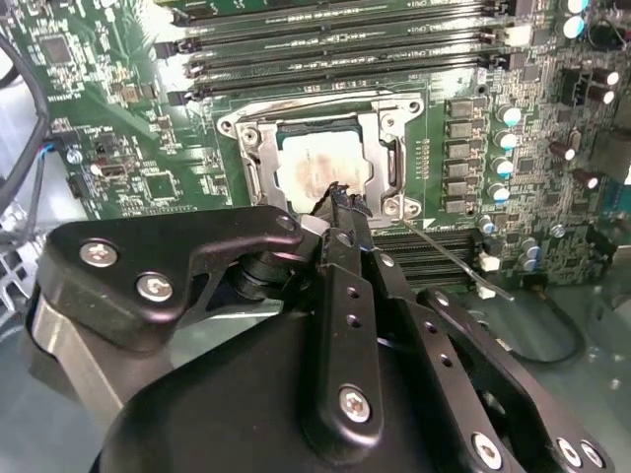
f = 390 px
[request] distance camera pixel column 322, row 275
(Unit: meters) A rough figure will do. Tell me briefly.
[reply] It's roughly 0.10 m from the lens.
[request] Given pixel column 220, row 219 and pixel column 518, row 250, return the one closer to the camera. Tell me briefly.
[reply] Looks like pixel column 220, row 219.
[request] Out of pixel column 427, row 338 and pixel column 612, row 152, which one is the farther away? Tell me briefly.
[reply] Pixel column 612, row 152 is further away.
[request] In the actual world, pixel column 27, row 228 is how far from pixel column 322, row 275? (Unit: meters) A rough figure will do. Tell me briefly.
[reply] 0.24 m or so.
